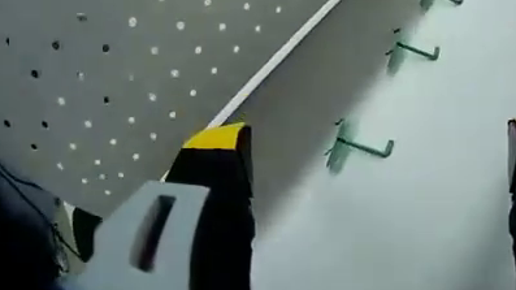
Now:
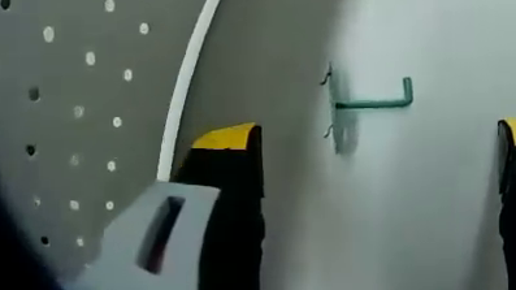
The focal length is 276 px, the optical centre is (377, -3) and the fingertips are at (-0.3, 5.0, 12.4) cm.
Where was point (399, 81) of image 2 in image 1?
[386, 140]
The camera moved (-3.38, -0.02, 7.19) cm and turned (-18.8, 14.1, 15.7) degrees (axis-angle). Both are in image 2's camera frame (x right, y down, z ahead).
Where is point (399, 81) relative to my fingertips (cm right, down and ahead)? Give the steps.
Match in image 1: (386, 140)
Lens distortion: too large to triangulate
Depth ≈ 13.9 cm
Right of the camera ≈ 1.2 cm
Down from the camera ≈ 4.4 cm
From the fingertips = (right, down, depth) − fingertips = (1.2, 4.4, 13.9) − (-0.3, 5.0, 12.4) = (1.5, -0.6, 1.5) cm
Would closing now pinch that exact spot? maybe
